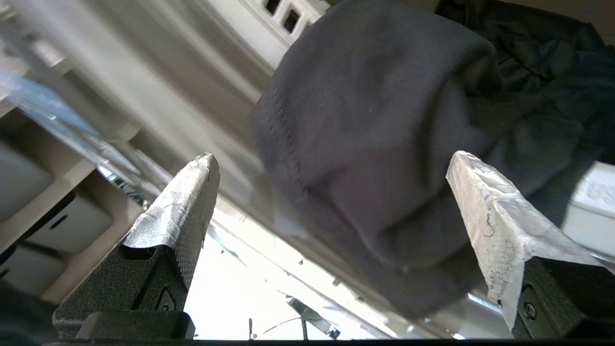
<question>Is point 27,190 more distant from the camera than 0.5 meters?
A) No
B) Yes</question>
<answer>B</answer>
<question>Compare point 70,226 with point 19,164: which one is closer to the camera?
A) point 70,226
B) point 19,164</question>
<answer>B</answer>
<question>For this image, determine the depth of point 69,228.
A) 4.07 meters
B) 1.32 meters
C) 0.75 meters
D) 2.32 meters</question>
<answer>B</answer>
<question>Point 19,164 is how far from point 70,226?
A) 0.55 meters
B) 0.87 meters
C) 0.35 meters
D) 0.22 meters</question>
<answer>C</answer>
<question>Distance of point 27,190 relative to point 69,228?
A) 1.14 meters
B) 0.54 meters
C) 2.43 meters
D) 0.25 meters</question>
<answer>D</answer>
